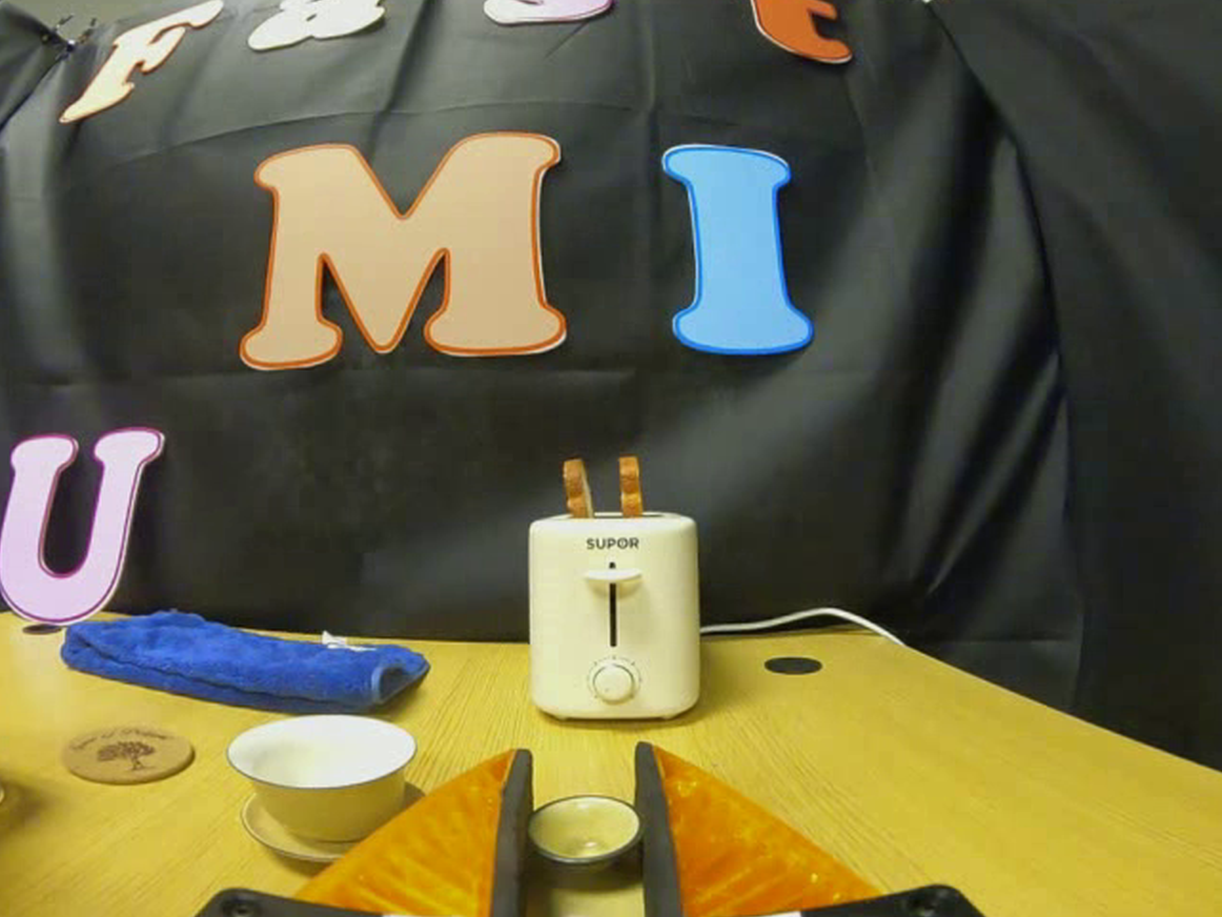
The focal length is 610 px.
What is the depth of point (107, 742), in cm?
28.3
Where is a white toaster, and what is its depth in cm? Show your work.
Pixel: (611, 559)
Opposite edges: (531, 618), (698, 614)
Apparent span = √((698 − 531)² + (618 − 614)²) = 167 px
Real span ≈ 12.2 cm
Depth = focal length × real span ÷ apparent span = 610 × 12.2 ÷ 167 = 44.6 cm
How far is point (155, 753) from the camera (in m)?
0.287
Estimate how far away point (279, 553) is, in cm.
68.3
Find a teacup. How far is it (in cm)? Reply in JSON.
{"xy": [323, 765], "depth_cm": 25.5}
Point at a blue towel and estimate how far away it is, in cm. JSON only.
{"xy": [161, 651], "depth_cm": 44.8}
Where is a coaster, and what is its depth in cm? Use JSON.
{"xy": [119, 755], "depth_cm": 26.9}
